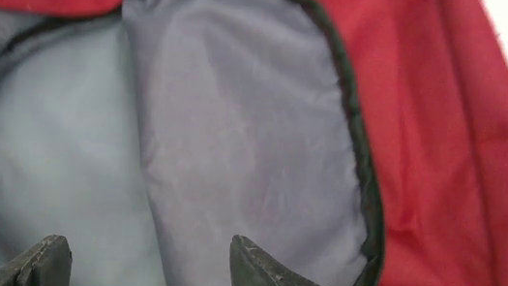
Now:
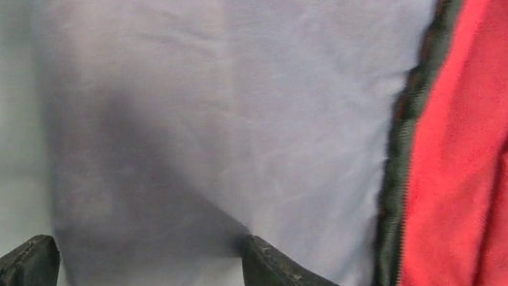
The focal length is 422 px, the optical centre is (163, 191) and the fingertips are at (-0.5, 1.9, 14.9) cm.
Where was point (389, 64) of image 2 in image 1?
[322, 83]
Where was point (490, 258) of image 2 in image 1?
[495, 226]
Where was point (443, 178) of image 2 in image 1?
[436, 175]
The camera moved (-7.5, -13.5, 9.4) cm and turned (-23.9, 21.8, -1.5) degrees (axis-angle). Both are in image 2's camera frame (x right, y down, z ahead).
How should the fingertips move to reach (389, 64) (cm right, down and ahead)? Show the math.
Same point in image 1: (322, 83)
Lens distortion: small
Without the rotation = (322, 83) rotated by (23.9, -21.8, 1.5) degrees = (173, -122)
Shift in x = 173 − 389 = -216 px
Pixels from centre = 173 − 163 = 10 px
Depth = (focal length × move right − pixels from centre × move ahead) ÷ shift = (422 × (-7.5) − 10 × 9.4) ÷ (-216) = (-3165 − 94) ÷ (-216) = -3259 ÷ (-216) = 15.1 cm
Right of the camera = (x − centre x) × depth ÷ focal length = (389 − 163) × 15.1 ÷ 422 = 8.1 cm
Down from the camera = (y − centre y) × depth ÷ focal length = (64 − 191) × 15.1 ÷ 422 = -4.5 cm
From the fingertips = (right, down, depth) − fingertips = (8.1, -4.5, 15.1) − (-0.5, 1.9, 14.9) = (8.6, -6.4, 0.2) cm
If I closed now, would that point be between the fingertips? no
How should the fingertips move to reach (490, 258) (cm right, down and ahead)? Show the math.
Same point in image 1: (495, 226)
Lens distortion: small
Without the rotation = (495, 226) rotated by (23.9, -21.8, 1.5) degrees = (296, 59)
Shift in y = 59 − 258 = -199 px
Pixels from centre = 59 − 191 = -132 px
Depth = (focal length × move down − pixels from centre × move ahead) ÷ shift = (422 × (-13.5) − (-132) × 9.4) ÷ (-199) = (-5697 − (-1240.8)) ÷ (-199) = -4456.2 ÷ (-199) = 22.4 cm
Right of the camera ≈ 17.6 cm
Down from the camera ≈ 3.6 cm
From the fingertips = (right, down, depth) − fingertips = (17.6, 3.6, 22.4) − (-0.5, 1.9, 14.9) = (18.1, 1.7, 7.5) cm
If I closed now, would that point be between the fingertips? no
